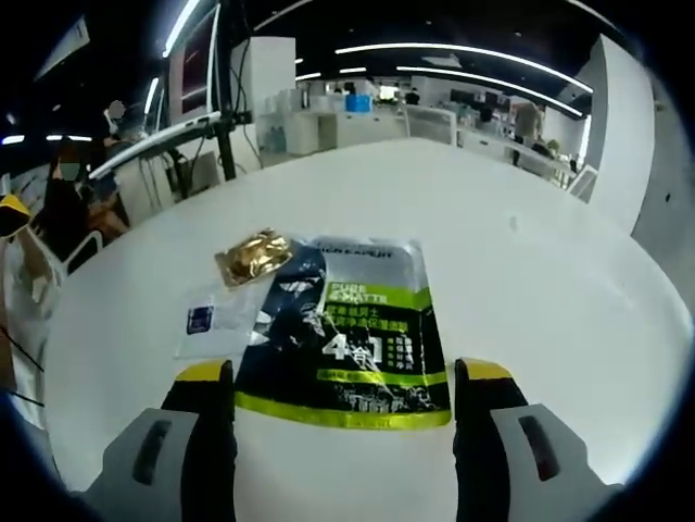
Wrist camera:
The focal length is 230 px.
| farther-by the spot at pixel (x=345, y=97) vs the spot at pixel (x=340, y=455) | 225.5 cm |
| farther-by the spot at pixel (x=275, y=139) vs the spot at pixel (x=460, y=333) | 314.1 cm |
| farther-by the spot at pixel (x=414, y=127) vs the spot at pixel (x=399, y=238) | 137.8 cm |
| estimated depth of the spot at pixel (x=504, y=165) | 56.6 cm |
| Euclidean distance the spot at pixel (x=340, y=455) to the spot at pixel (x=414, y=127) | 201.2 cm |
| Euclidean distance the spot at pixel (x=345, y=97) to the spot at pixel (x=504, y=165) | 252.4 cm |
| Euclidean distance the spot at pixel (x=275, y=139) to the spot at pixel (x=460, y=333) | 393.3 cm |
